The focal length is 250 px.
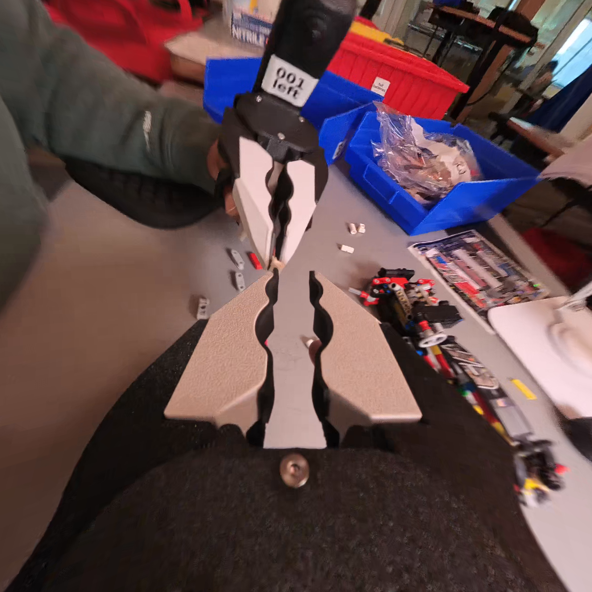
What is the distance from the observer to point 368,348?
83 millimetres

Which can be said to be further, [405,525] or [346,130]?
[346,130]

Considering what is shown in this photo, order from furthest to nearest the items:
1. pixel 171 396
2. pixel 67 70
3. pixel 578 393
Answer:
1. pixel 578 393
2. pixel 67 70
3. pixel 171 396

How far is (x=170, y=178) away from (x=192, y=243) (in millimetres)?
96

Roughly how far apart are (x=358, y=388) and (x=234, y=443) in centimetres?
3.5

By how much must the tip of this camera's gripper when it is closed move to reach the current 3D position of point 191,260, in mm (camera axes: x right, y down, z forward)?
(-114, -25, 117)

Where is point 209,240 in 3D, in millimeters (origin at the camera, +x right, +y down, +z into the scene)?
(-102, -66, 294)

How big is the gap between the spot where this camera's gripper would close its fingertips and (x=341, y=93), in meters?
0.57

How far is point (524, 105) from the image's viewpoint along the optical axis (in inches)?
140.66

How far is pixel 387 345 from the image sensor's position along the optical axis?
0.08 metres

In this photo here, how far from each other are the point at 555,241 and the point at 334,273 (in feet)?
7.55

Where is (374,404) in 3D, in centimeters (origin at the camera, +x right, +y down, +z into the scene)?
(2.1, 2.9, 6.6)

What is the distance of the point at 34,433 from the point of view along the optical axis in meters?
0.16

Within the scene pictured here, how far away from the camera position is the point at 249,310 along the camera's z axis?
100mm

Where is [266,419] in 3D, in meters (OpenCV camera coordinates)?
(-0.021, 0.089, 0.180)

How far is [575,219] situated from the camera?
2.52 metres

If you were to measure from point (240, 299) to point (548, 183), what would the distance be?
14.551ft

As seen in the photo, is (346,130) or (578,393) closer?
(578,393)

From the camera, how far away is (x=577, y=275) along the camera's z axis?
1603 mm

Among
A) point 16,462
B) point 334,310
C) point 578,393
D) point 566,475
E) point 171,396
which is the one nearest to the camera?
point 171,396

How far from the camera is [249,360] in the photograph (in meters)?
0.08

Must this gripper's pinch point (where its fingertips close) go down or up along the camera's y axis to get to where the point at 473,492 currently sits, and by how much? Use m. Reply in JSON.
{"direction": "down", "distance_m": 0.054}

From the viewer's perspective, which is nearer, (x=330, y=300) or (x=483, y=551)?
(x=483, y=551)

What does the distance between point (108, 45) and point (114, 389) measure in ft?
2.90

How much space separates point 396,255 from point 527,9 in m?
4.74

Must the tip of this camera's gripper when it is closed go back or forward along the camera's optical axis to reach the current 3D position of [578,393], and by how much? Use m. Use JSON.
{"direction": "forward", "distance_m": 0.132}

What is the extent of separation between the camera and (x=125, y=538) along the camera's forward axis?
1.61 inches
